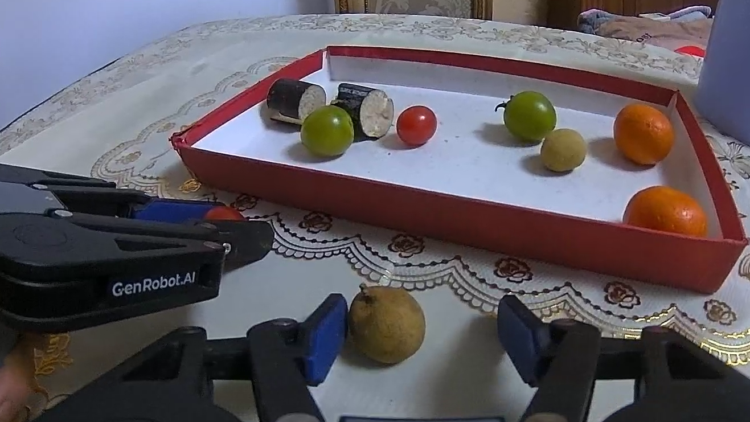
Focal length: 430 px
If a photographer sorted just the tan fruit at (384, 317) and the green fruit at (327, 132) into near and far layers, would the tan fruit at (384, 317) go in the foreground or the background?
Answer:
the foreground
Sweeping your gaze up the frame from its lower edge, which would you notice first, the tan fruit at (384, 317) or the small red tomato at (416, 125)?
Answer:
the tan fruit
